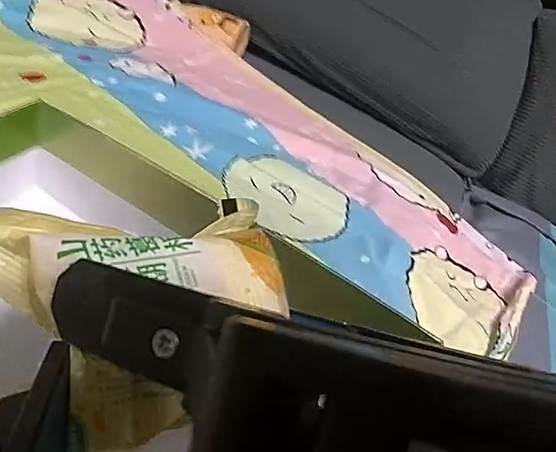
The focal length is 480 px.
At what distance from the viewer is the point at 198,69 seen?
0.575 meters

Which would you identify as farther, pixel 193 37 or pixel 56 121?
pixel 193 37

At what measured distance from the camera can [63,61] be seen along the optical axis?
0.443 metres

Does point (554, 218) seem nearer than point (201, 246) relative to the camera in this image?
No

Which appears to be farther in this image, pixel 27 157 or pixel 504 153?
pixel 504 153

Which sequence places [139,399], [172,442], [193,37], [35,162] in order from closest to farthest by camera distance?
[139,399], [172,442], [35,162], [193,37]

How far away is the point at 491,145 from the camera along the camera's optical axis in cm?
66.6

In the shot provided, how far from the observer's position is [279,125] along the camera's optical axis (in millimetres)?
520

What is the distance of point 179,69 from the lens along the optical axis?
552 mm

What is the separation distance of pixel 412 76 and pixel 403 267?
0.353 metres

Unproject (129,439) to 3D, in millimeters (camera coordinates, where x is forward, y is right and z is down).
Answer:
(102, -33, 51)

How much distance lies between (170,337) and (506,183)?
0.728 meters

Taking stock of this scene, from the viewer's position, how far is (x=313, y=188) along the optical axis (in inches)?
17.01

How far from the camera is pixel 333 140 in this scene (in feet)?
1.827

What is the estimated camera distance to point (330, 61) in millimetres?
658

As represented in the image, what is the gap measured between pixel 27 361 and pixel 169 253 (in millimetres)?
148

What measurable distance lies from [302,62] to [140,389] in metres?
0.639

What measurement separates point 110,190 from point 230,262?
0.560ft

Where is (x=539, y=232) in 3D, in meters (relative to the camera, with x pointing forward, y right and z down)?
(0.645, 0.397, 0.008)

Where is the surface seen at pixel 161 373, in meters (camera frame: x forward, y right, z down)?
(0.077, -0.019, 0.025)

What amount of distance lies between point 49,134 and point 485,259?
453mm

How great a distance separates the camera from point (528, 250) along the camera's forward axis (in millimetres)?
583

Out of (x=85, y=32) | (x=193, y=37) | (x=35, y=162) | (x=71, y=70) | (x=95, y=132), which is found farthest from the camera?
(x=193, y=37)
